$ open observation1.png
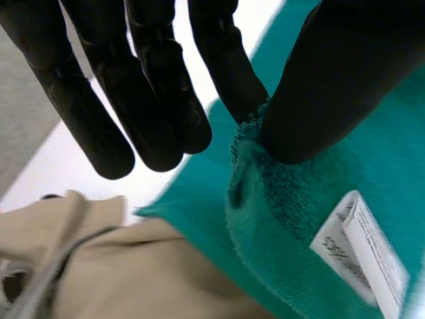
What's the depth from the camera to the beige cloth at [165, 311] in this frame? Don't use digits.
twenty-three centimetres

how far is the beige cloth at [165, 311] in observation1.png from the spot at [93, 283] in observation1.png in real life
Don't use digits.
seven centimetres

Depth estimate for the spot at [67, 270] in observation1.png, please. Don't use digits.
twenty-eight centimetres

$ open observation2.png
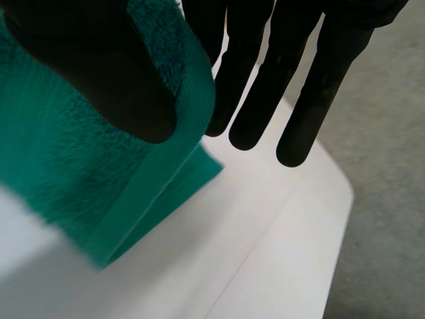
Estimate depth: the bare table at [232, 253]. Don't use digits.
twenty-nine centimetres

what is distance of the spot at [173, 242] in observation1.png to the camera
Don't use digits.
twenty-eight centimetres

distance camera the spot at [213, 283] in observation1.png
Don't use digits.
twenty-five centimetres

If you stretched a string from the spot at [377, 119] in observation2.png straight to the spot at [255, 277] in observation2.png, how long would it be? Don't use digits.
forty-six centimetres

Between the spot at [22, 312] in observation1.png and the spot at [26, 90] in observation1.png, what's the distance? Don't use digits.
forty-six centimetres

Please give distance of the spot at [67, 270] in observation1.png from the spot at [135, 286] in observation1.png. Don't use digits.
seven centimetres

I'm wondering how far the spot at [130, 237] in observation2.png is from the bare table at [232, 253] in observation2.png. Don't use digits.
twelve centimetres

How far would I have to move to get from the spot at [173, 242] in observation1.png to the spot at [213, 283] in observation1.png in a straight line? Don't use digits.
five centimetres

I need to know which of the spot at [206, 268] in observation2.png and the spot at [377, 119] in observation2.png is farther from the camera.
the spot at [377, 119] in observation2.png

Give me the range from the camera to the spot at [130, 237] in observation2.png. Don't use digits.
twenty-three centimetres

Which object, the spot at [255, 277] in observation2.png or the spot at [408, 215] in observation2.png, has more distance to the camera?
the spot at [408, 215] in observation2.png

